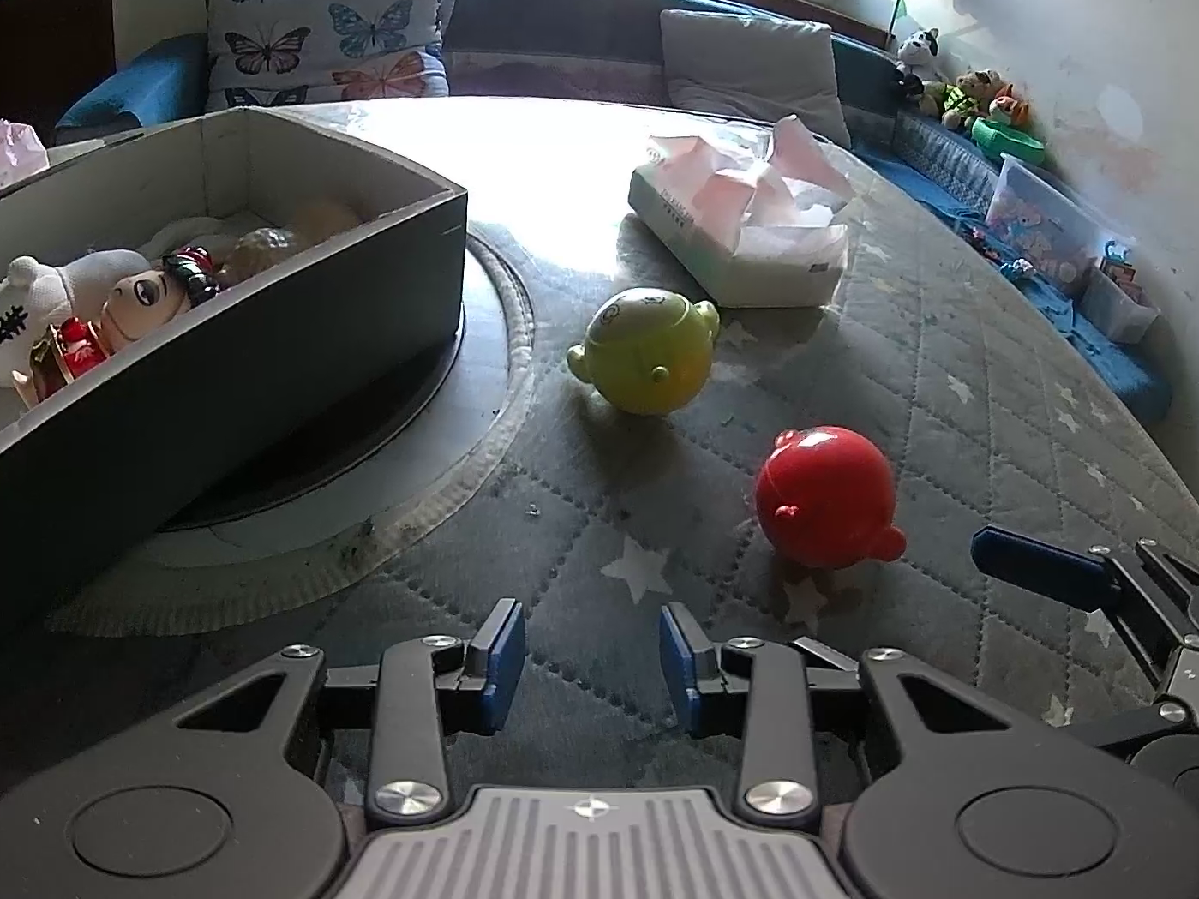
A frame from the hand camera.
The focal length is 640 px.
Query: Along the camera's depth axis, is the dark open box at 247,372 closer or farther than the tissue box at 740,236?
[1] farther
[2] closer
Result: 2
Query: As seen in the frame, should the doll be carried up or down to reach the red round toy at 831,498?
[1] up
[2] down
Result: 2
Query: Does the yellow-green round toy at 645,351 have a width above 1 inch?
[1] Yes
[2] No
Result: 1
